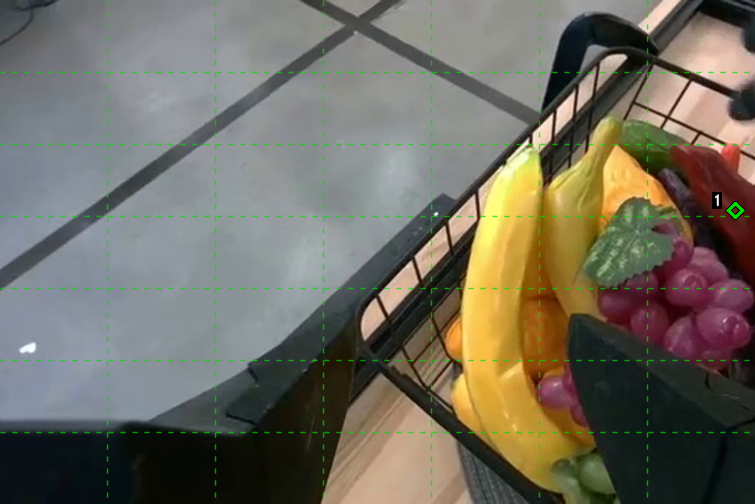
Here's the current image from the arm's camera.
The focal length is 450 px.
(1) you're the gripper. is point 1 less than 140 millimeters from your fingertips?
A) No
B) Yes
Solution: A
